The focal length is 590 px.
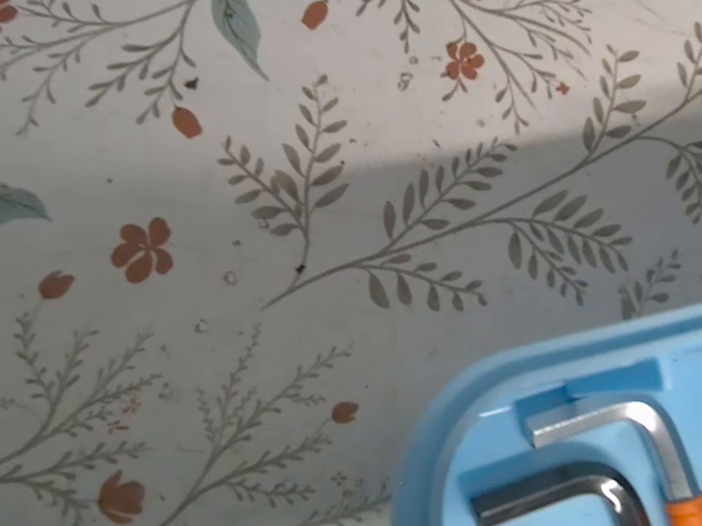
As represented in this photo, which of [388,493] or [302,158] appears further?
[302,158]

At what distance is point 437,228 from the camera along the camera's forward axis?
0.565 ft

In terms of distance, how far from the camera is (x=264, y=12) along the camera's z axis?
18.8 centimetres

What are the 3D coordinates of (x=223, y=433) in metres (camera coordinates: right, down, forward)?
(-0.032, 0.042, 0.162)

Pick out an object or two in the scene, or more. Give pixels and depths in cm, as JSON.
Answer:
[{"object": "hex keys", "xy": [602, 418], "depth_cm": 15.4}]

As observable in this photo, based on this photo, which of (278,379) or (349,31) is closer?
(278,379)

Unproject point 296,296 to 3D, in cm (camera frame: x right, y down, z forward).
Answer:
(-1.4, 0.9, 16.9)

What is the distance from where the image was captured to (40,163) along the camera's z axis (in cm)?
17.9

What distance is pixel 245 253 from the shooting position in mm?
172

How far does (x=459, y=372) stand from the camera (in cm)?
16.3

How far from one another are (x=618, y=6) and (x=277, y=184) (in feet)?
0.412

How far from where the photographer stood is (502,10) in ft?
0.614

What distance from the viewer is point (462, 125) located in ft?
0.587

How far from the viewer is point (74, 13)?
189 mm

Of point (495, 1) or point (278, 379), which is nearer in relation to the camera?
point (278, 379)

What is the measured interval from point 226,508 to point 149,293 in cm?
5.8

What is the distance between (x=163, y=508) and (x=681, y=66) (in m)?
0.199

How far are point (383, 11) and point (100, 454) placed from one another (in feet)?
0.471
